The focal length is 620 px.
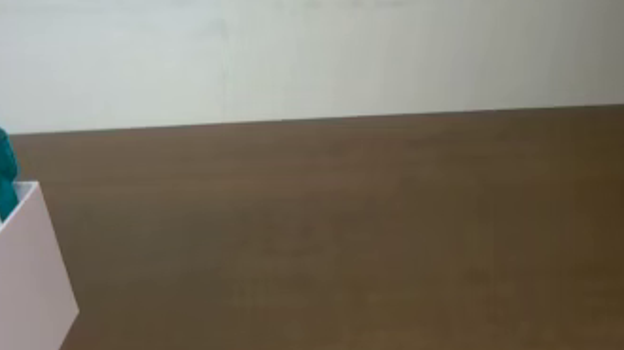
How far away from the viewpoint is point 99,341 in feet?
1.19

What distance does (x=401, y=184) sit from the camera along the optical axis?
50.7 centimetres

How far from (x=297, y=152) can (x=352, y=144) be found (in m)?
0.05

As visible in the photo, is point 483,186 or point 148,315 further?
point 483,186

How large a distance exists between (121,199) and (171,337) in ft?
0.59

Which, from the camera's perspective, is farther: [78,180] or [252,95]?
[252,95]

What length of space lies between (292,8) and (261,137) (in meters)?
0.13

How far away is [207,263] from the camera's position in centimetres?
42.4

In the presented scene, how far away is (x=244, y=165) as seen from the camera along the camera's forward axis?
1.812 feet

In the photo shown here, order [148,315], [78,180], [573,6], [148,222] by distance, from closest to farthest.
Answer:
[148,315] < [148,222] < [78,180] < [573,6]

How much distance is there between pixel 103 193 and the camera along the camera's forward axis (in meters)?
0.52

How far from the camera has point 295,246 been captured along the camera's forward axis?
0.44 metres

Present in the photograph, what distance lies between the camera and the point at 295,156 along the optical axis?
56.3cm

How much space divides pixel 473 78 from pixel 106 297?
16.14 inches

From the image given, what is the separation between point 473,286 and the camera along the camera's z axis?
38.7 centimetres

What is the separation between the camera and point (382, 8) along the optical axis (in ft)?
1.92

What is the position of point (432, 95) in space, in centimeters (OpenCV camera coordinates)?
(12.5, -8.2, 62.9)

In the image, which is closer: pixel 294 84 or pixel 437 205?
pixel 437 205

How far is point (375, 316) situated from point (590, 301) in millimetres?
133

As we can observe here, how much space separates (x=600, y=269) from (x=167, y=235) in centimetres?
30.4

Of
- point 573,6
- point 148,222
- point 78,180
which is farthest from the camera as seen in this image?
point 573,6

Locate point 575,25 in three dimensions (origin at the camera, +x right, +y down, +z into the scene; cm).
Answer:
(26.1, -14.7, 59.3)

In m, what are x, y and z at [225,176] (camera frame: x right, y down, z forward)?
(-0.074, 0.002, 0.536)
